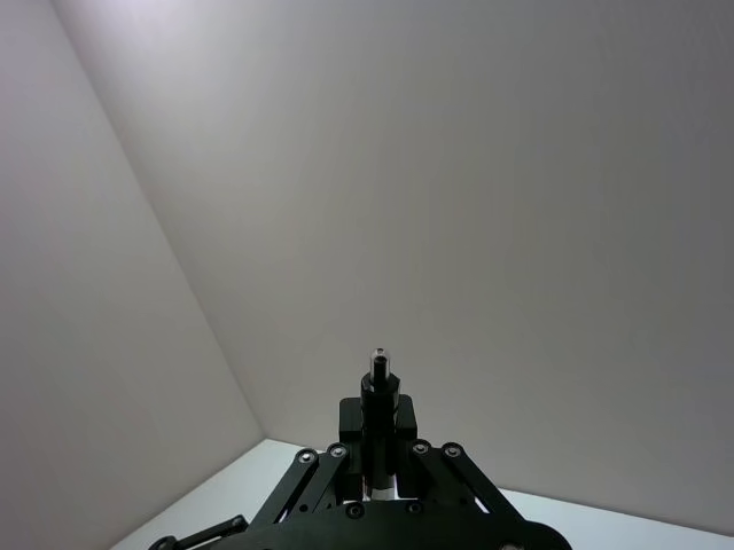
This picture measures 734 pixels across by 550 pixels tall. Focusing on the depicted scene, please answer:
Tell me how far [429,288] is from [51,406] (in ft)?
2.125

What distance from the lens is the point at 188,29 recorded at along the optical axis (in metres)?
0.583

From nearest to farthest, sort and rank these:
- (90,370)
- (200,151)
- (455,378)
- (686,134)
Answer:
1. (686,134)
2. (455,378)
3. (200,151)
4. (90,370)

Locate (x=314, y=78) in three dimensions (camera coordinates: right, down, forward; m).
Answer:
(-0.051, -0.202, 0.461)

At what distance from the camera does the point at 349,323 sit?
595 mm

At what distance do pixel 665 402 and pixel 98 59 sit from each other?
988 mm

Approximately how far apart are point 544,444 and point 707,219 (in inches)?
10.31

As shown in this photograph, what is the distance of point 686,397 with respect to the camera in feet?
1.064

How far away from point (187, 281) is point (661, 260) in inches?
31.57

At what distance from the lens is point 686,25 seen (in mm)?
244

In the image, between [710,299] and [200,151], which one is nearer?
[710,299]

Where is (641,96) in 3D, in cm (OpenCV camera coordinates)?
(16.8, -10.9, 27.1)

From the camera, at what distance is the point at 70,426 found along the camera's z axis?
0.726 metres

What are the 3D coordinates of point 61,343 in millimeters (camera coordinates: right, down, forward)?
(-495, 111, 733)

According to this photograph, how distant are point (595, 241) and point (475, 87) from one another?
0.146 meters

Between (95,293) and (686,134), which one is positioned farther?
(95,293)

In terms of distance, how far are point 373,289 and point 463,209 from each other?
17.2 cm

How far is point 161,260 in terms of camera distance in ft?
2.792

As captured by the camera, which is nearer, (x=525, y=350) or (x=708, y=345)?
(x=708, y=345)

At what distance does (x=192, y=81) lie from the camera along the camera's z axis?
2.046ft

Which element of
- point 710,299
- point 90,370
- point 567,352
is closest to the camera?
point 710,299

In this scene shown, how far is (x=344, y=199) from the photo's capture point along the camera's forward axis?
19.83 inches

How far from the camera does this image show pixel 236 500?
2.403 ft
